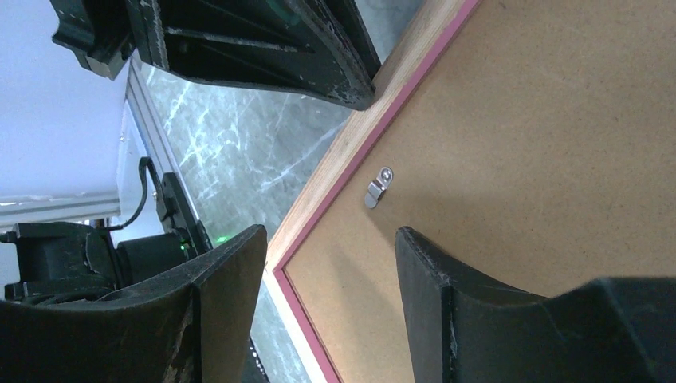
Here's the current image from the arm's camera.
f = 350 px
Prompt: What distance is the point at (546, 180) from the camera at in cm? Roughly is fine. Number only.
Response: 11

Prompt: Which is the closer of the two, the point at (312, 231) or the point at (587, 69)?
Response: point at (587, 69)

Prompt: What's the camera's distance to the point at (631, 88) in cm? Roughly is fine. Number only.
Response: 10

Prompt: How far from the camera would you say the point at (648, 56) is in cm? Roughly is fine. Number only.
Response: 9

